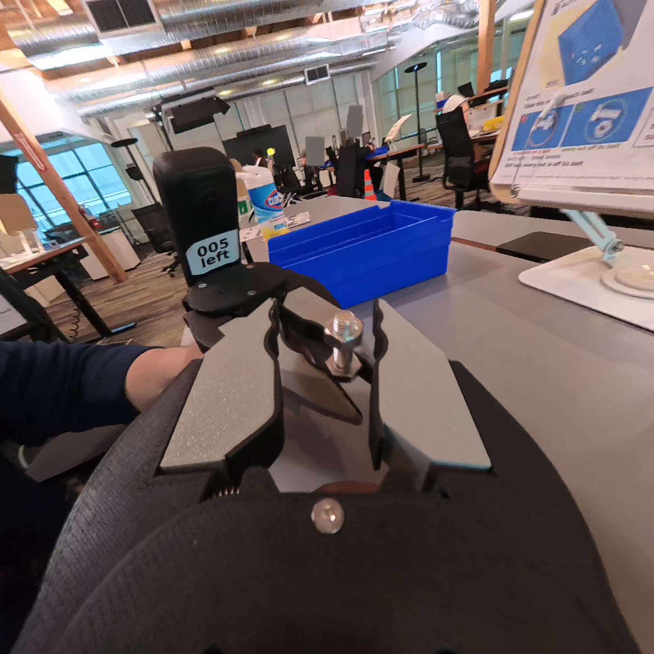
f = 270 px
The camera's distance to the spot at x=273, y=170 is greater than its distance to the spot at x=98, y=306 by 1.21 m.
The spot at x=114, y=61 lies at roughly 4.03 m from the camera.
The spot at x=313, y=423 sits 0.27 m from the camera.
